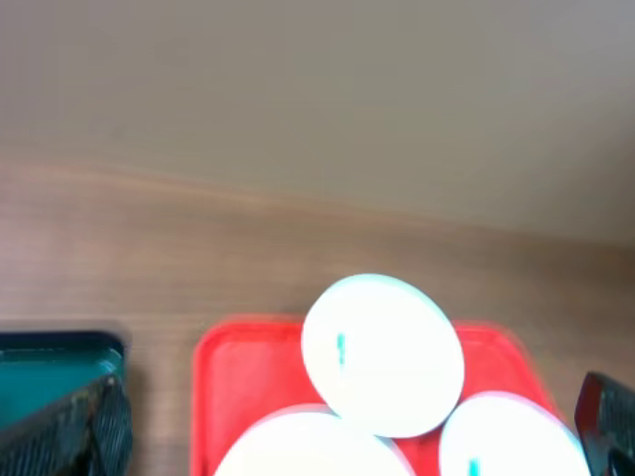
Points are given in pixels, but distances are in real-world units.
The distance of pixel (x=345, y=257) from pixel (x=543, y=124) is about 36.5cm.
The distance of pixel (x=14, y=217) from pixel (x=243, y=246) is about 25.6cm.
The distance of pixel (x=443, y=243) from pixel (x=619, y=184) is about 35.7cm.
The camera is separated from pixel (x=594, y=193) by 77.2cm.
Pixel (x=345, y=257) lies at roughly 62.9cm from the camera.
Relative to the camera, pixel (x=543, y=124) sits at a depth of 65.6cm.
